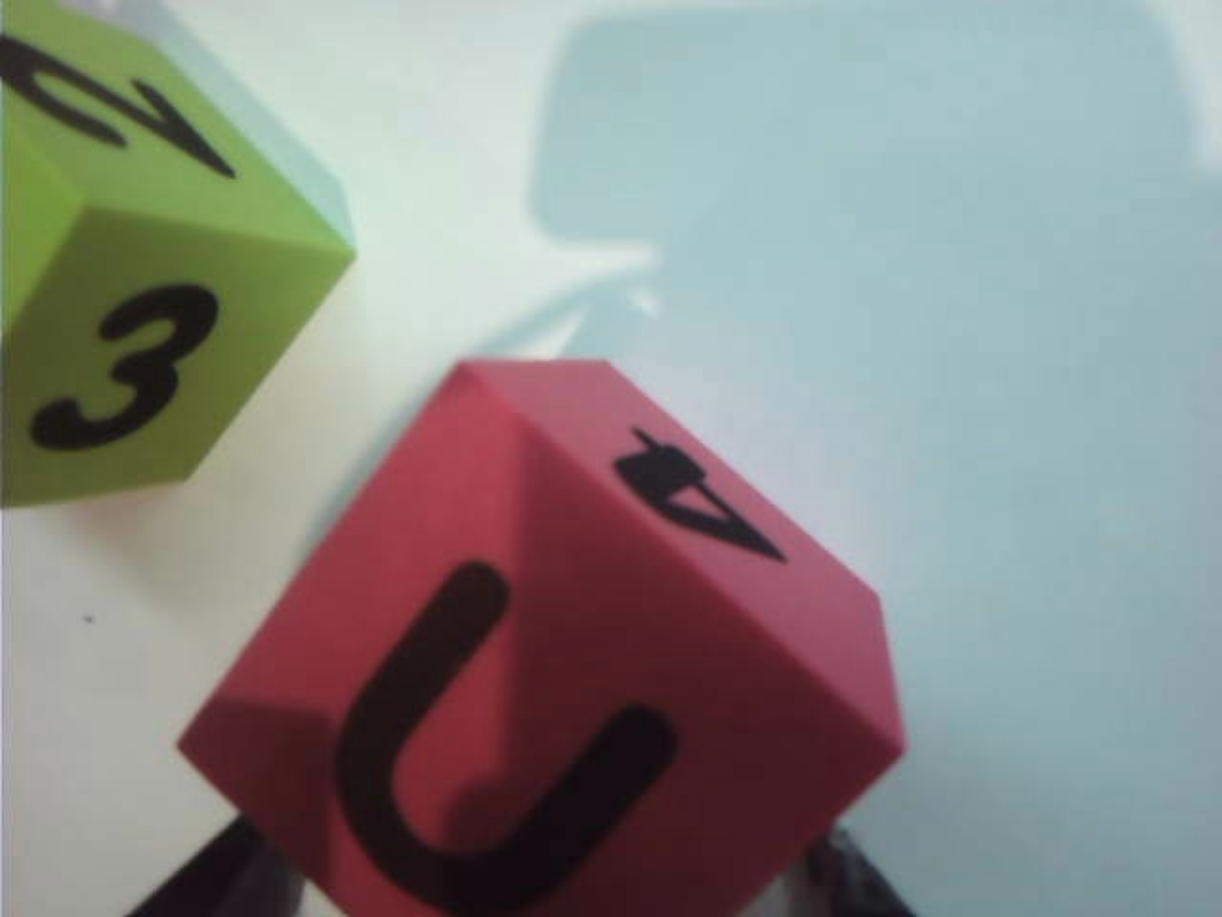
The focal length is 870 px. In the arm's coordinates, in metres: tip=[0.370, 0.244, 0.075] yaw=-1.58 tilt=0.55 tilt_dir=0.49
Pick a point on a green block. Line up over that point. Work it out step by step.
Green block: pixel (167, 266)
Going straight down, the gripper lands at: (540, 793)
Error right in the image ≈ -0.052 m
Error up in the image ≈ 0.059 m
Image right, in the arm's axes = (cos(yaw), sin(yaw)) = (cos(-1.58), sin(-1.58)) = (-0.009, -1.000)
Image up, in the arm's axes = (-sin(yaw), cos(yaw)) = (1.000, -0.009)
Move = error right × image right + error up × image up = -0.052 × (-0.009, -1.000) + 0.059 × (1.000, -0.009) = (0.059, 0.051) m
Goal = tip + move = (0.370, 0.244) + (0.059, 0.051) = (0.429, 0.295) m
Length of the move = √(0.059² + 0.051²) = 0.078 m
Lined up before the move (within 0.02 m)? 0.078 ≥ 0.02, so no
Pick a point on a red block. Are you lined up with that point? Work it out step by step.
Red block: pixel (566, 679)
Going straight down, the gripper lands at: (540, 793)
Error right in the image ≈ 0.009 m
Error up in the image ≈ 0.018 m
Image right, in the arm's axes = (cos(yaw), sin(yaw)) = (cos(-1.58), sin(-1.58)) = (-0.009, -1.000)
Image up, in the arm's axes = (-sin(yaw), cos(yaw)) = (1.000, -0.009)
Move = error right × image right + error up × image up = 0.009 × (-0.009, -1.000) + 0.018 × (1.000, -0.009) = (0.018, -0.009) m
Goal = tip + move = (0.370, 0.244) + (0.018, -0.009) = (0.388, 0.235) m
Length of the move = √(0.018² + (-0.009)²) = 0.02012 m
Lined up (within 0.02 m)? 0.02012 ≥ 0.02, so no
